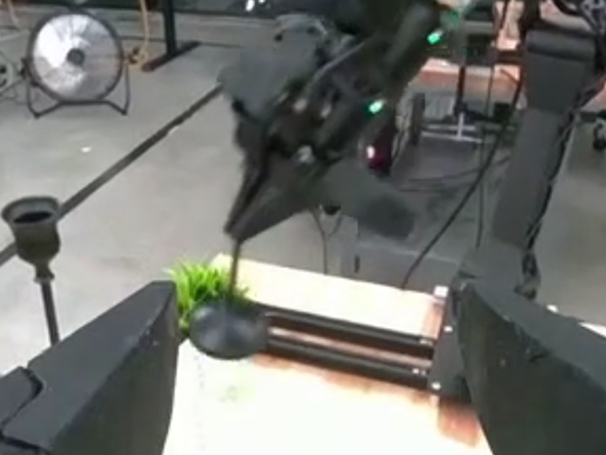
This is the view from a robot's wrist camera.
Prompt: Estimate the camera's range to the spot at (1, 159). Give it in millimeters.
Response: Roughly 3545 mm.

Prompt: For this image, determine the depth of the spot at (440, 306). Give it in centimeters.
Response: Approximately 98 cm.

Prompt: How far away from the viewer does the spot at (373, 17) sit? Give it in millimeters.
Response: It's roughly 429 mm from the lens.

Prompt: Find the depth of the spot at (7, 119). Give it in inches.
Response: 161 in.

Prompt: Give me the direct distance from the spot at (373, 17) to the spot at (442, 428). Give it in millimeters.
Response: Straight line: 542 mm.

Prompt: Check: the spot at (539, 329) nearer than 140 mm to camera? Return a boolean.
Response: true

